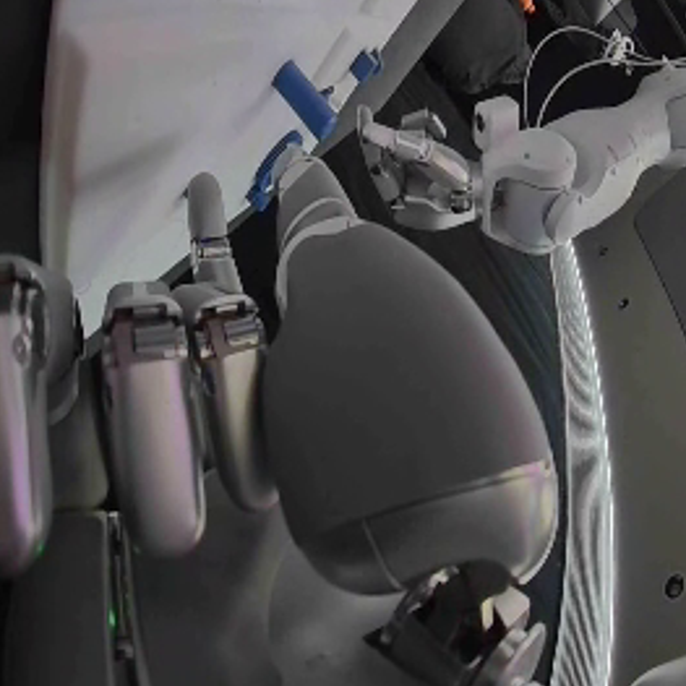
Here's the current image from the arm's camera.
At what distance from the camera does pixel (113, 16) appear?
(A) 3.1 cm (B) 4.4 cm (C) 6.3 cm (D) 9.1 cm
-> C
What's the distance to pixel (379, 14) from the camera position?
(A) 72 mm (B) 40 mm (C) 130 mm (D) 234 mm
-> D
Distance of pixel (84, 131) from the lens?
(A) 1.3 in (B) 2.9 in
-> B
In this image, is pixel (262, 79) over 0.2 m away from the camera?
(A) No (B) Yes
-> A
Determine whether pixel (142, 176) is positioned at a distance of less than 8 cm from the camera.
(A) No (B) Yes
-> A
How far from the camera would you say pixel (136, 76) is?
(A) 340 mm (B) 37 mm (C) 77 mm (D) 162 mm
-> C
